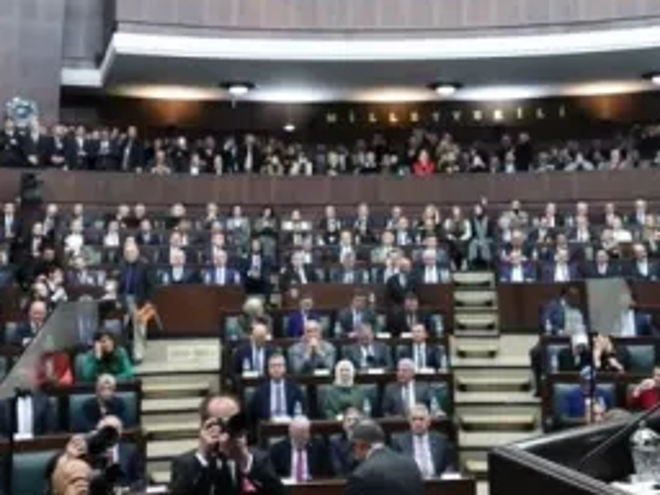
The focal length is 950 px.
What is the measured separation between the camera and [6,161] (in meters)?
13.5

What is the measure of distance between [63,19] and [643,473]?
620 inches

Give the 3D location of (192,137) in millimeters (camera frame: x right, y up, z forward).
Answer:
(-2576, 2066, 17554)

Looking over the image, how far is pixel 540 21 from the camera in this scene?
1519cm

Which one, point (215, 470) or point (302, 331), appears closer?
point (215, 470)

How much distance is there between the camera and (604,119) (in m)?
17.4

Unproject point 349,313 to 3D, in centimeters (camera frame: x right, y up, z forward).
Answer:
(18, -62, 935)

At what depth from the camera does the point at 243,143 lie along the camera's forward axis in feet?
55.0

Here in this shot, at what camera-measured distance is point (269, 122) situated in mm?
17956

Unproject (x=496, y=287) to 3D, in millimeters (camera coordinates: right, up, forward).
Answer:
(1865, -423, 10829)

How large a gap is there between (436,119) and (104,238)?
7995 millimetres

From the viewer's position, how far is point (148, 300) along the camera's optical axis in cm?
1000

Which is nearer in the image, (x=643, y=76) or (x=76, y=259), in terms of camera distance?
(x=76, y=259)

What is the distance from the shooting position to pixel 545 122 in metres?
17.7

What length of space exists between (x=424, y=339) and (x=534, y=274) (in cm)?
295

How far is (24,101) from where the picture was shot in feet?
50.4

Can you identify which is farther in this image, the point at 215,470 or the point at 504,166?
the point at 504,166

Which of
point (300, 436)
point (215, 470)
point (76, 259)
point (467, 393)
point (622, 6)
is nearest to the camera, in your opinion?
point (215, 470)

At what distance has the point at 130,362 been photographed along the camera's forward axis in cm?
836

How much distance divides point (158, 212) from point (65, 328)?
1077 cm

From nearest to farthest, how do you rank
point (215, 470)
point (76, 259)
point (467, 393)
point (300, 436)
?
point (215, 470) → point (300, 436) → point (467, 393) → point (76, 259)

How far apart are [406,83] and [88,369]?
34.4ft

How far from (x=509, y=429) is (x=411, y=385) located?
5.36ft
